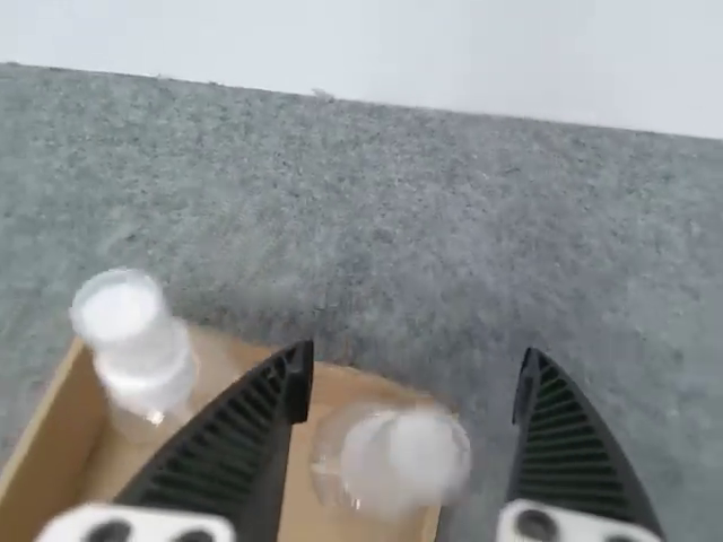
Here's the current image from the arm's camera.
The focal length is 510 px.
Pixel [40, 224] is how far from the capped bottle located at [395, 457] (centimeters)? Just the number. -> 26.9
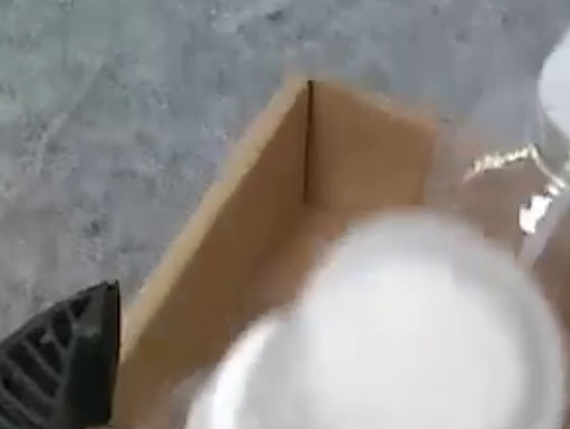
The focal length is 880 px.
Pixel [363, 136] is how far from pixel [110, 153] (centimeters)? Just the number. -> 7.9
